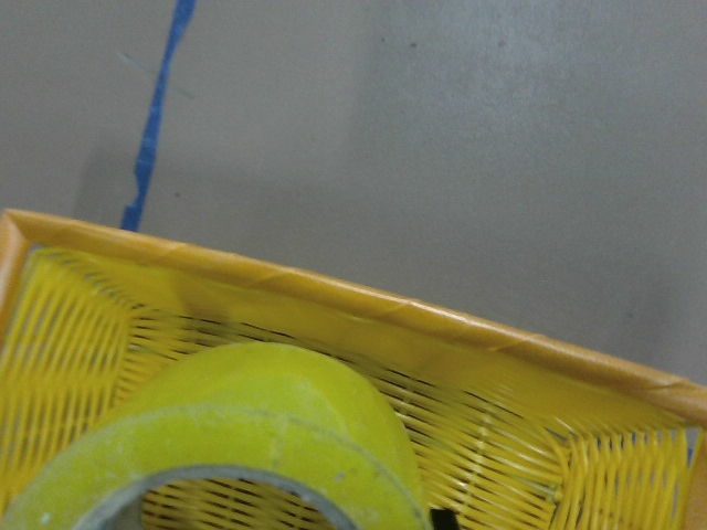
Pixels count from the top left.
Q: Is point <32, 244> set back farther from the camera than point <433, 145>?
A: No
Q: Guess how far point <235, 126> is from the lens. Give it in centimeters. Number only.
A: 25.9
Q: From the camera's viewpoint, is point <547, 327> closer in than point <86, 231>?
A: No
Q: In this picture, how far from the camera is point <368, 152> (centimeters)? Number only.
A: 25.2
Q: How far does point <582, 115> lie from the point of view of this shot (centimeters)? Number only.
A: 24.2
